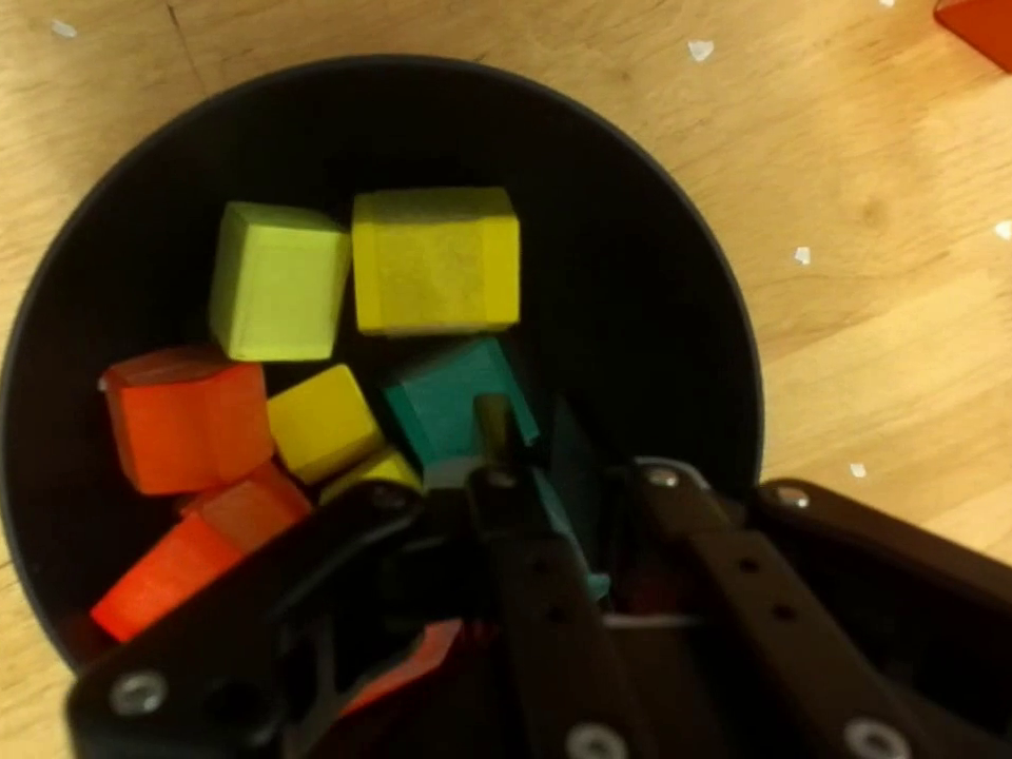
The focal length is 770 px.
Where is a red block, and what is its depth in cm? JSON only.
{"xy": [182, 396], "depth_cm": 18.1}
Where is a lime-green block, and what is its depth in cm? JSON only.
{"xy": [281, 267], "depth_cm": 18.3}
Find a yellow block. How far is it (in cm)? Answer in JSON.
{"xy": [324, 425], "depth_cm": 20.8}
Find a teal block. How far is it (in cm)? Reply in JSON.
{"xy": [431, 396], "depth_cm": 20.8}
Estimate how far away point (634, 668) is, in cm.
8.7
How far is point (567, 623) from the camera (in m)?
0.086
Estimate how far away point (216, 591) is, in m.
0.098
